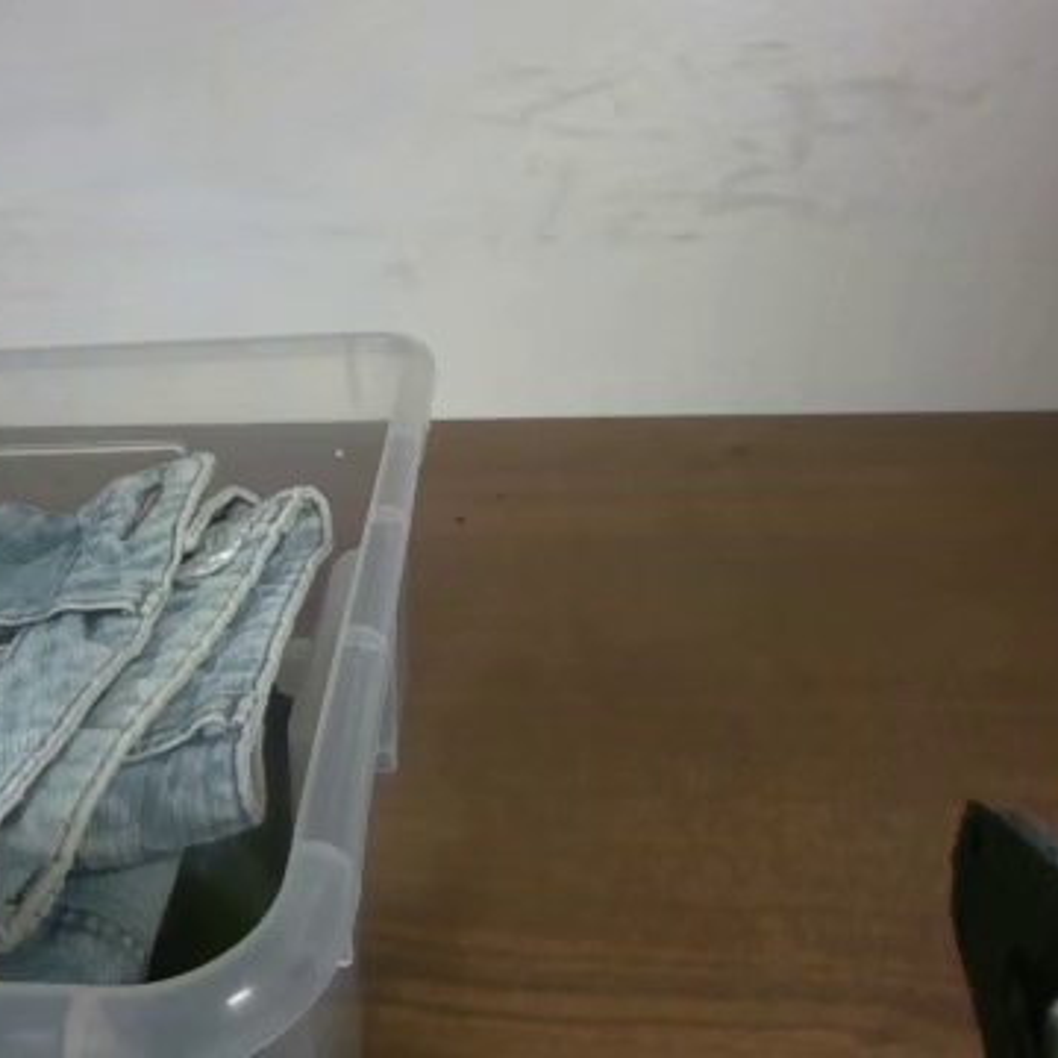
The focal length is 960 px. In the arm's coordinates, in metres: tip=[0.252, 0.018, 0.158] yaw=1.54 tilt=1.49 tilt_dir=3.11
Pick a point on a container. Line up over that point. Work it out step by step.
Container: pixel (304, 409)
Where the gripper would land: below the picture
Error right in the picture ≈ -0.050 m
Error up in the picture ≈ 0.278 m
Picture right, in the arm's axes = (cos(yaw), sin(yaw)) = (cos(1.54), sin(1.54)) = (0.031, 1.000)
Picture up, in the arm's axes = (-sin(yaw), cos(yaw)) = (-1.000, 0.031)
Move = error right × picture right + error up × picture up = -0.050 × (0.031, 1.000) + 0.278 × (-1.000, 0.031) = (-0.280, -0.041) m
Goal = tip + move = (0.252, 0.018) + (-0.280, -0.041) = (-0.028, -0.023) m
Length of the move = √((-0.280)² + (-0.041)²) = 0.283 m
Lined up before the move (within 0.02 m)? 0.283 ≥ 0.02, so no
